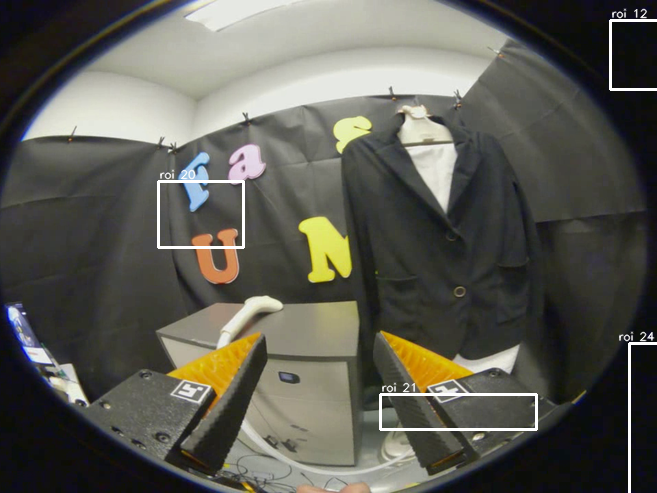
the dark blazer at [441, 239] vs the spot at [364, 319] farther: the spot at [364, 319]
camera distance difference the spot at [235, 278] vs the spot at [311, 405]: 64 centimeters
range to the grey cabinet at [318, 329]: 46 centimeters
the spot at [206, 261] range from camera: 100 centimeters
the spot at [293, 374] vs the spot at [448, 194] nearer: the spot at [293, 374]
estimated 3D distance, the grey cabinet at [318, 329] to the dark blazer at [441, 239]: 34 centimeters
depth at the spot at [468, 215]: 37 centimeters
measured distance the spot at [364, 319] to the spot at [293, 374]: 20 centimeters
